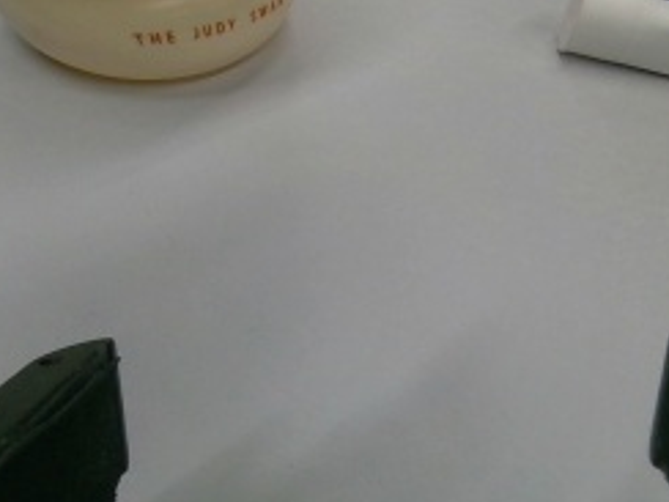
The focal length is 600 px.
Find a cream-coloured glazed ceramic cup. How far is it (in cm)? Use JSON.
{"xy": [119, 37], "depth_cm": 17.3}
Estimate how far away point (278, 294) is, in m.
0.16
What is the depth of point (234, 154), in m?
0.18
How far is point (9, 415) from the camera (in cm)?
7.1
